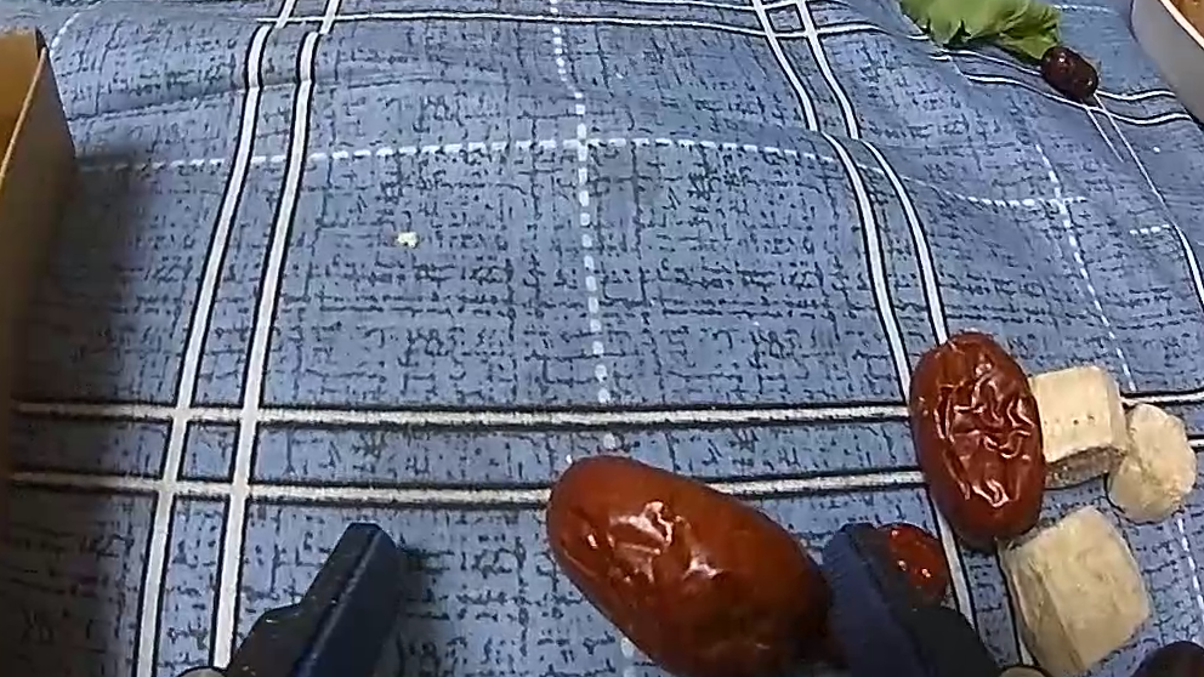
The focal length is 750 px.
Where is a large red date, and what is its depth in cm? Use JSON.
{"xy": [689, 572], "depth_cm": 10.4}
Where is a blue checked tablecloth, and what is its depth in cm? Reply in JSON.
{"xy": [494, 127], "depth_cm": 17.3}
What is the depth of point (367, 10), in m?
0.204
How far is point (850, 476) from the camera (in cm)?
14.8
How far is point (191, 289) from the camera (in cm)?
14.3
